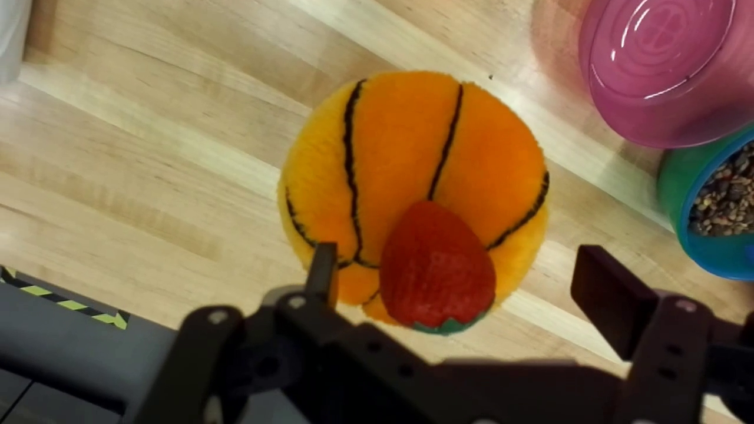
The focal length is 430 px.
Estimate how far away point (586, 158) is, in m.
0.309
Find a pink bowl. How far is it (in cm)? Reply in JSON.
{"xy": [660, 70], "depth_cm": 27.5}
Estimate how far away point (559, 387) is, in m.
0.088
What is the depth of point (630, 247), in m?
0.349
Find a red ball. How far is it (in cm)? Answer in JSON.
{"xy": [436, 268], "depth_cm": 14.8}
